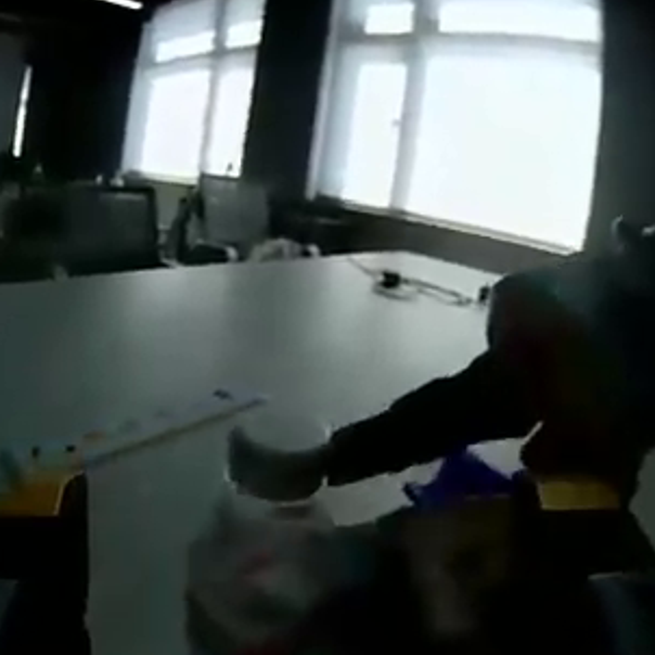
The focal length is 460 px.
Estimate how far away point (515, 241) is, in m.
2.173
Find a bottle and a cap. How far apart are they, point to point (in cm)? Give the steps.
Bottle: at (263, 554), depth ≈ 13.0 cm
Cap: at (276, 456), depth ≈ 12.7 cm
Offset across the image ≈ 3.7 cm
Depth offset = 13.0 - 12.7 = 0.3 cm
Distance = √(offset across the image² + depth offset²) = √(3.7² + 0.3²) = 3.7 cm
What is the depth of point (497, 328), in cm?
17.5
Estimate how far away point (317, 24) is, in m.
2.799
